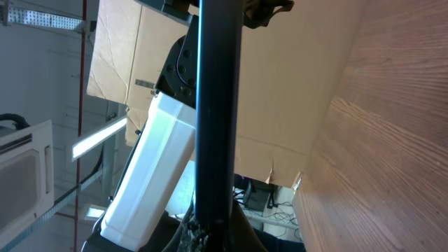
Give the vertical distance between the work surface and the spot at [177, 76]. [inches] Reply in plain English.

Measured up from the work surface, the spot at [177, 76] is at 14 in.

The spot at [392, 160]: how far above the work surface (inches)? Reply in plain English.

Relative to the work surface, the height of the spot at [392, 160] is 0 in.

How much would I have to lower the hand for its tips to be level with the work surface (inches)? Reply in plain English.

The tool tip's height over the work surface is 12 in.

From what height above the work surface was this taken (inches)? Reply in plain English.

The camera is 12 in above the work surface.

